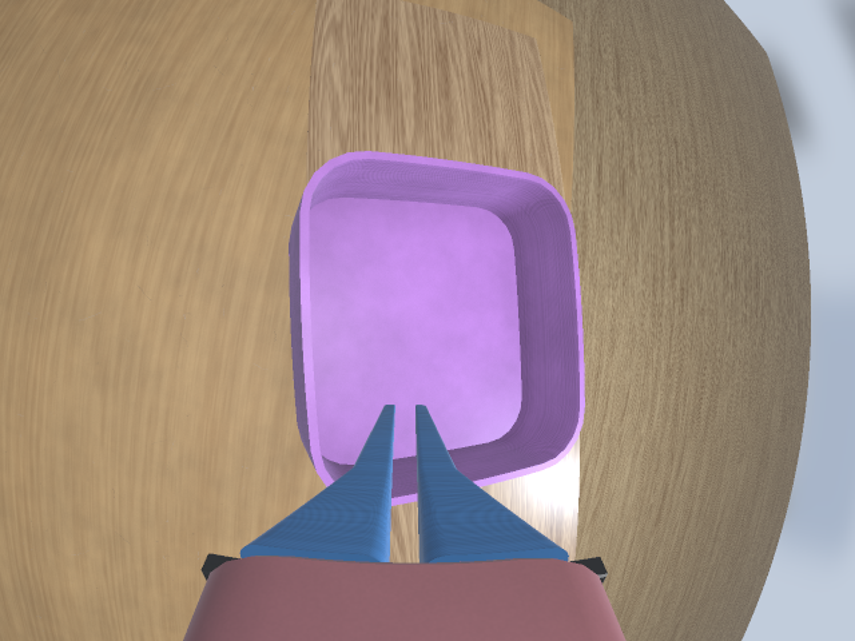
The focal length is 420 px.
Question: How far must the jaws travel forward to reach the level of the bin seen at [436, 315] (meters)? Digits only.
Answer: 0.194

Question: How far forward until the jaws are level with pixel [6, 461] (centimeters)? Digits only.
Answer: 2.7

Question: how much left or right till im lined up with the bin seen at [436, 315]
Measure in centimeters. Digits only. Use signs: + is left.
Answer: -2.4

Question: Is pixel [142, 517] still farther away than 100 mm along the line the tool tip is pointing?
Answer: no

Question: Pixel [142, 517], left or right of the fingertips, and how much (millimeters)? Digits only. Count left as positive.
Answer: +214

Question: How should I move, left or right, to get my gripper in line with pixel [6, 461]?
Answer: left

